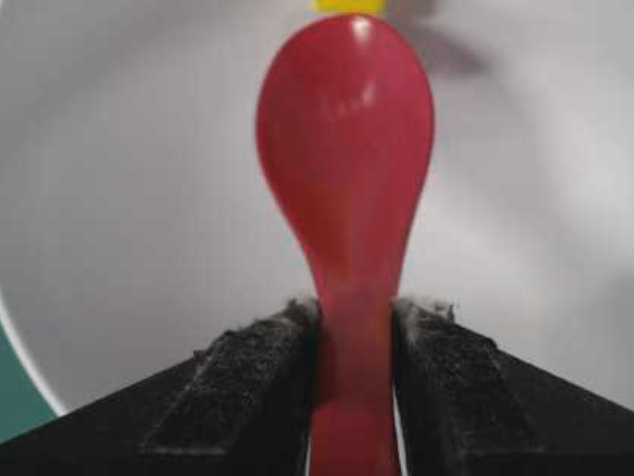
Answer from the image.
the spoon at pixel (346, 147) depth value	17.5 centimeters
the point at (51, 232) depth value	21.1 centimeters
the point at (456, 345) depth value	12.5 centimeters
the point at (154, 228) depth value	22.8 centimeters
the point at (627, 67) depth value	19.5 centimeters
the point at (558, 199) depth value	21.9 centimeters
